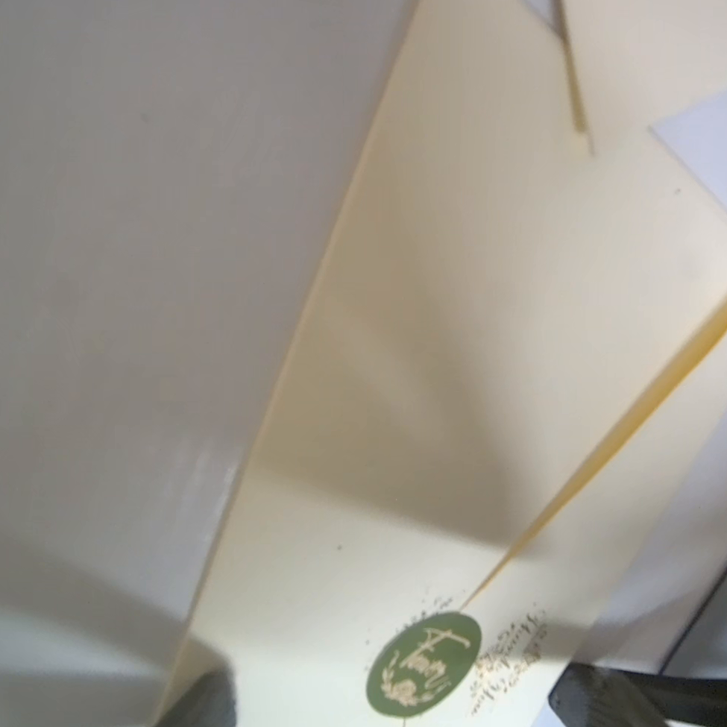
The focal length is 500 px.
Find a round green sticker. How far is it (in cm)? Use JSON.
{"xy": [426, 659], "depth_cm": 11.8}
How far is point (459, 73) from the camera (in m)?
0.067
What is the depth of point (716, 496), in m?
0.142
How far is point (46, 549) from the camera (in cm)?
7.4
